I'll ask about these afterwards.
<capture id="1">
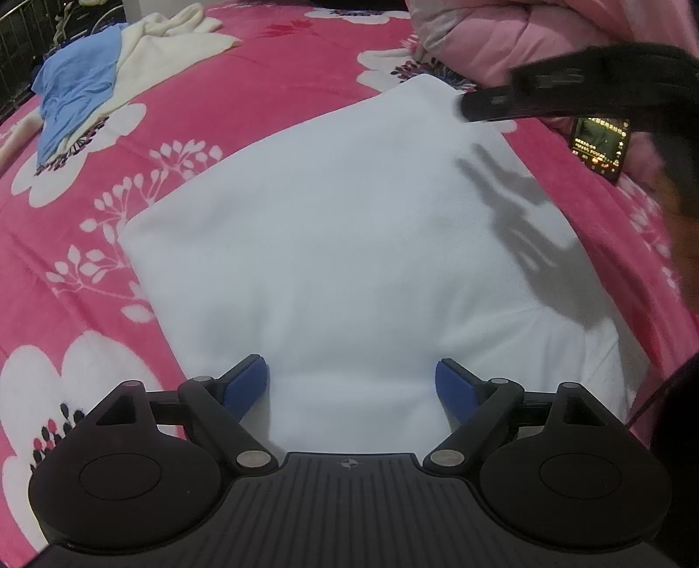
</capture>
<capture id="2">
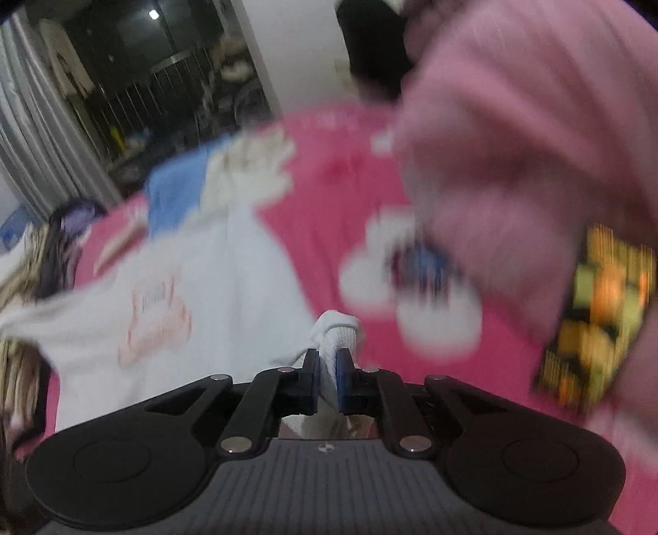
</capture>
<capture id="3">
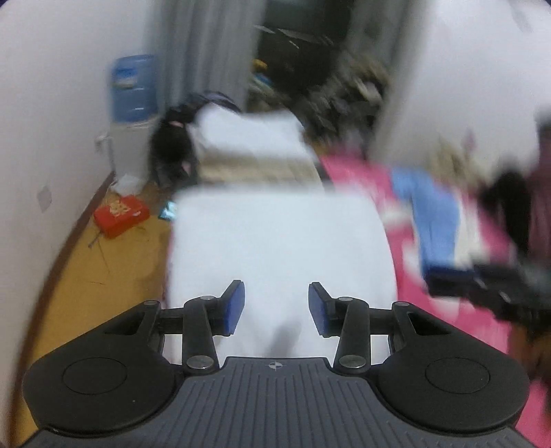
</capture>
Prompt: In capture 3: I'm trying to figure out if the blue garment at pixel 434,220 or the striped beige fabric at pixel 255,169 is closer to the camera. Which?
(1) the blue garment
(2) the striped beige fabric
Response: 2

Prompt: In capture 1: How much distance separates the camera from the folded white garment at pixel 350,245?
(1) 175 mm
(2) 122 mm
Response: 1

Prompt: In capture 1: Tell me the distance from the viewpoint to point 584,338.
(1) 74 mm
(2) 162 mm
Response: 2

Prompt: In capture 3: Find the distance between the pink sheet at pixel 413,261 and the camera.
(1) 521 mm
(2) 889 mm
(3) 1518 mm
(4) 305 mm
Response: 1

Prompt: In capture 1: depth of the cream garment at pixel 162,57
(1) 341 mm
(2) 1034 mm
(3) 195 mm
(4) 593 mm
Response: 1

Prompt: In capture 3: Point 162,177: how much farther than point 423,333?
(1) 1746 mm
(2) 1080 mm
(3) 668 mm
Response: 2

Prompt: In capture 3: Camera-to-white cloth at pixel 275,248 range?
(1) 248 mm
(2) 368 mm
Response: 1

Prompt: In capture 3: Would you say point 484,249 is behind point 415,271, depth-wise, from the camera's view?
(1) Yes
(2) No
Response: 1

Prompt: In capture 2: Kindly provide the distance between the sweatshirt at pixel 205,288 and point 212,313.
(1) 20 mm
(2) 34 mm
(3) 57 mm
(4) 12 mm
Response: 3

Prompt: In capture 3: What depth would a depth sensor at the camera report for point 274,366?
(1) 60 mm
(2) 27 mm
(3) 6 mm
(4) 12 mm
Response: 1

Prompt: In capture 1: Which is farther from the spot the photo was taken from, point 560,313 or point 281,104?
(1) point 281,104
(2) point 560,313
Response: 1

